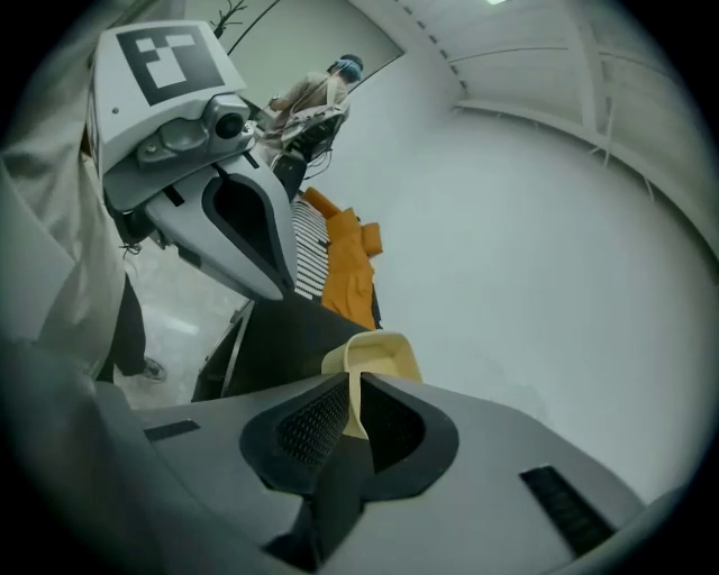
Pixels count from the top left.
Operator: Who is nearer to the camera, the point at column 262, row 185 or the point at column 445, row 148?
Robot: The point at column 262, row 185.
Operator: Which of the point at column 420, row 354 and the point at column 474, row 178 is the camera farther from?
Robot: The point at column 474, row 178.
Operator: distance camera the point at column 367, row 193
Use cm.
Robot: 198 cm.
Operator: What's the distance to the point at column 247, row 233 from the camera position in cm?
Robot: 12 cm.
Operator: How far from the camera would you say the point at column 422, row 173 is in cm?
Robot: 146 cm.
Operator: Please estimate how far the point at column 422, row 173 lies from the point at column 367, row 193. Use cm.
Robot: 74 cm.
